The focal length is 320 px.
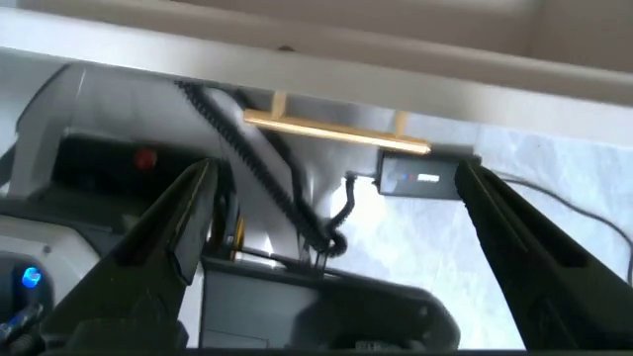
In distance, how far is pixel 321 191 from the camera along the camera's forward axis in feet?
2.535

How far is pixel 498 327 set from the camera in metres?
0.882

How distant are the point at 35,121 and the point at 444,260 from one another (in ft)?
2.880

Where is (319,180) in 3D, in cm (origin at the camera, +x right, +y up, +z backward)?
(1.3, -0.8, -76.2)

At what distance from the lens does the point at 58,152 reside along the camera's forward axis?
50.0 cm

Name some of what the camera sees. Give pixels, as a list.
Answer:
- gold bar handle [336,129]

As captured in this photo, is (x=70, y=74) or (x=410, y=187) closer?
(x=70, y=74)

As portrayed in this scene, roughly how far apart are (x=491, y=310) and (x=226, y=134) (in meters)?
0.838

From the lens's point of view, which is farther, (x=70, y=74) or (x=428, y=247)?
(x=428, y=247)

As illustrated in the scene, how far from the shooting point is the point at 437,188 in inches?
28.22

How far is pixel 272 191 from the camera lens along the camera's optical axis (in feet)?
1.610

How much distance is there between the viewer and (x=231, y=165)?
1.581ft

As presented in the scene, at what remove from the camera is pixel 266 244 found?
53.0cm

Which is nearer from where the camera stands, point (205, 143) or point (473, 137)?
point (205, 143)

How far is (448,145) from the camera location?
0.685m

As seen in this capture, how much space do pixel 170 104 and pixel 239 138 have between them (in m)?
0.113

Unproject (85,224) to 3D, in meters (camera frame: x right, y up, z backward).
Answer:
(-0.215, -0.045, -0.301)

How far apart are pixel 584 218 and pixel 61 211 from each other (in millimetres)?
931
